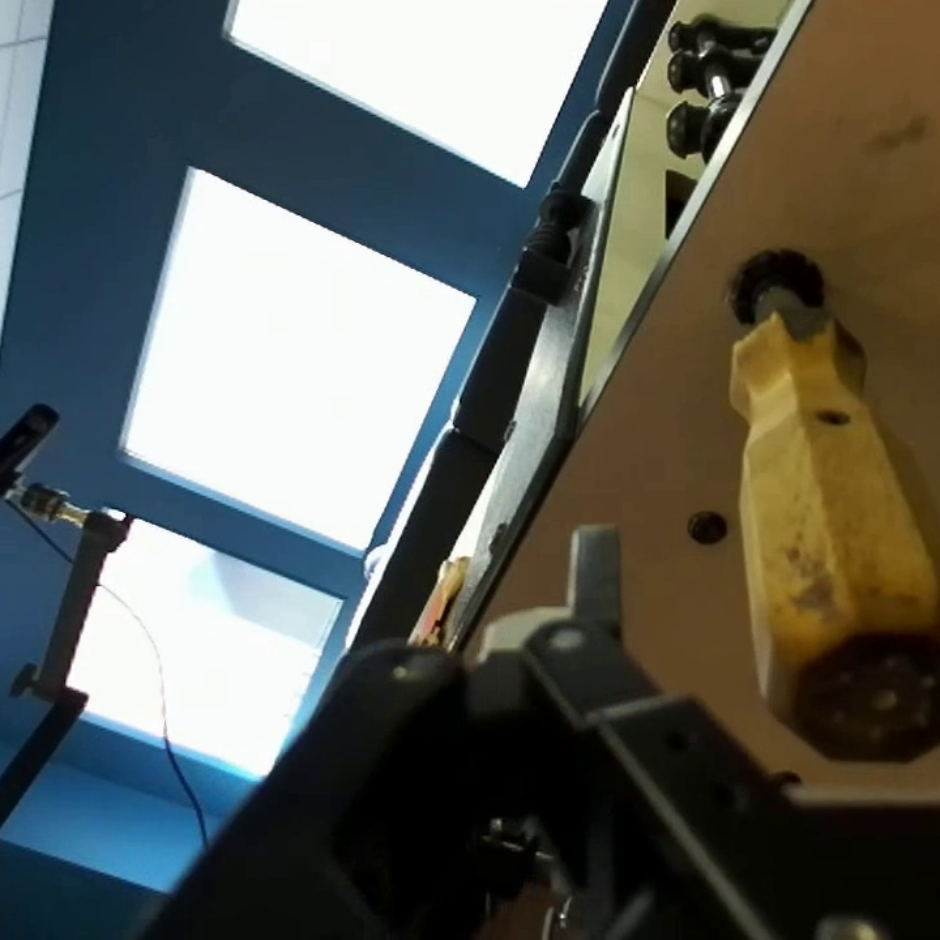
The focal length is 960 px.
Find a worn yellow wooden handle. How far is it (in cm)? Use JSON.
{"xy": [844, 547], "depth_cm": 15.0}
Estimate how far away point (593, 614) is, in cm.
13.1
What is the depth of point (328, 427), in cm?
469.9
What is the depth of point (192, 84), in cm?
392.4
